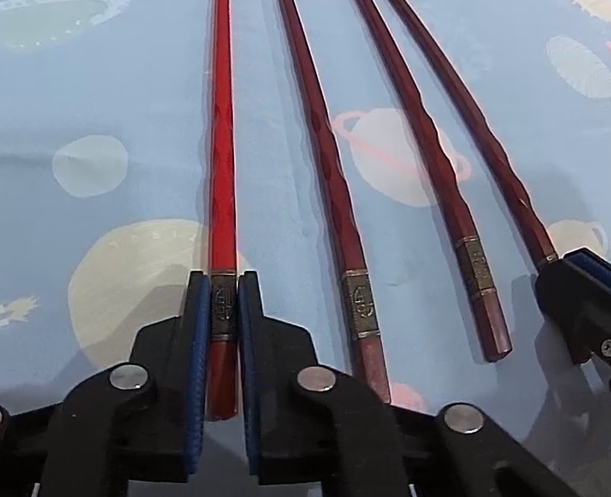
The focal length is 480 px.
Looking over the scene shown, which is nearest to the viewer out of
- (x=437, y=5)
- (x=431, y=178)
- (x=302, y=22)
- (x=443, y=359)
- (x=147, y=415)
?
(x=147, y=415)

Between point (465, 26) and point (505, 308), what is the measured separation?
0.14 meters

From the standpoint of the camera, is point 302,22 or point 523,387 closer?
point 523,387

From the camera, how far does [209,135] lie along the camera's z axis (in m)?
0.15

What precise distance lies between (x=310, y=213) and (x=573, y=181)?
0.388 feet

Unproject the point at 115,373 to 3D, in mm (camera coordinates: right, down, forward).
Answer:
(-33, 24, 80)

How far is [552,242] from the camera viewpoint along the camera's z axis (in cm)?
16.2

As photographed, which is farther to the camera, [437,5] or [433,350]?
[437,5]

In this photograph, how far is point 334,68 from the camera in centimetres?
17.5

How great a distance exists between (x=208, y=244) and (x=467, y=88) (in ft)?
0.41

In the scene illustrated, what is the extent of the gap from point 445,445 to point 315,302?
69mm

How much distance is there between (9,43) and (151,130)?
0.08 m

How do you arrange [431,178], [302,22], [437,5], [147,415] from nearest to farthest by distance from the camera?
[147,415] < [431,178] < [302,22] < [437,5]

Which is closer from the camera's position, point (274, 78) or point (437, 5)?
point (274, 78)

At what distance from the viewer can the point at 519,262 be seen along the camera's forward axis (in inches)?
6.12

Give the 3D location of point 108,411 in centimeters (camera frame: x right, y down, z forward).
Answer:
(-3.1, 2.8, 7.1)

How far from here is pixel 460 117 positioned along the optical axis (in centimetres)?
17.8

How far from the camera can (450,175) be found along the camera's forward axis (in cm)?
16.0

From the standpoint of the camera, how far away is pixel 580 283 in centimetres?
13.2

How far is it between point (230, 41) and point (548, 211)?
141 mm

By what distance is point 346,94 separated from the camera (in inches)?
6.70

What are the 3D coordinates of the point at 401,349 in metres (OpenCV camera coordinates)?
(0.028, 0.029, 0.135)

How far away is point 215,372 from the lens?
0.388 ft
